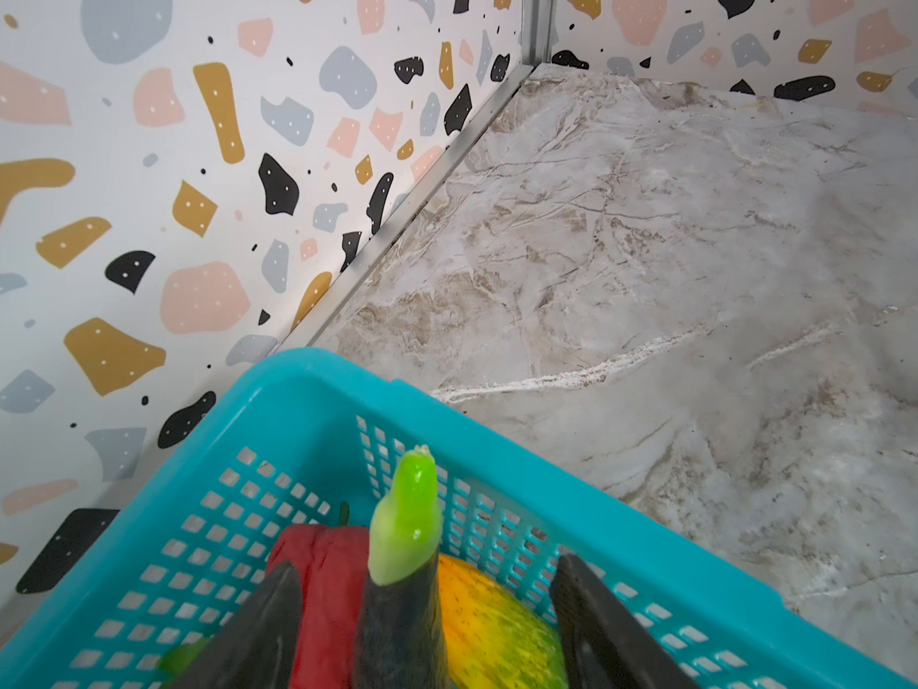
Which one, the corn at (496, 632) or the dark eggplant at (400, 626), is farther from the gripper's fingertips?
corn

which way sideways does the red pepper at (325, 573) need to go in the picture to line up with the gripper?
right

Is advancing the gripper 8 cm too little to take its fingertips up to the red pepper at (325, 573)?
No

